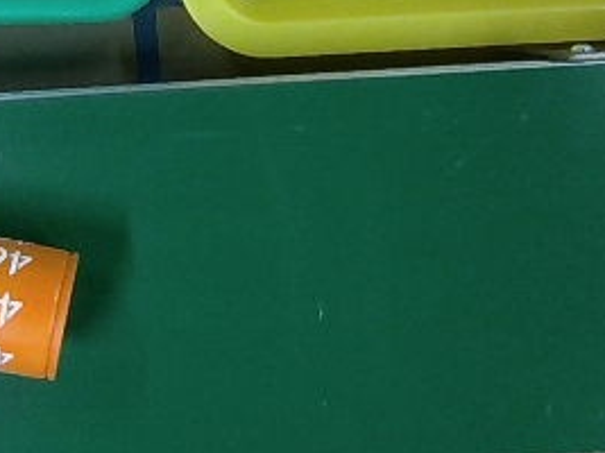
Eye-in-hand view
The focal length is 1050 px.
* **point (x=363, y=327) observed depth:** 41 centimeters
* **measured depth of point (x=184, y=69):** 44 centimeters
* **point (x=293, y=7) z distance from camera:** 43 centimeters
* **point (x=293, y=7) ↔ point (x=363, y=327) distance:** 13 centimeters
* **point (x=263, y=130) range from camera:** 39 centimeters
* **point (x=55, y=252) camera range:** 37 centimeters
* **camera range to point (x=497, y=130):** 40 centimeters
